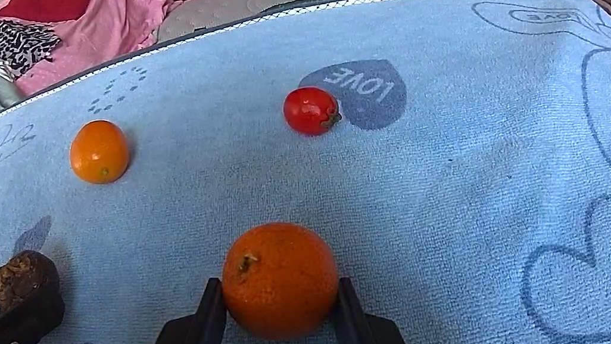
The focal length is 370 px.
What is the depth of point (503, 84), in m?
0.171
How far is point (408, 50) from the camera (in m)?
0.223
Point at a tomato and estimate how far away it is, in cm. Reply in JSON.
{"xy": [311, 112], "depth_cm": 17.3}
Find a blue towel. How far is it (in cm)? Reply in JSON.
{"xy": [520, 190], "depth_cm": 13.0}
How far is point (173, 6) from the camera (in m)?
1.851
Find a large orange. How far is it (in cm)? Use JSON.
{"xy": [278, 276], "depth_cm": 10.2}
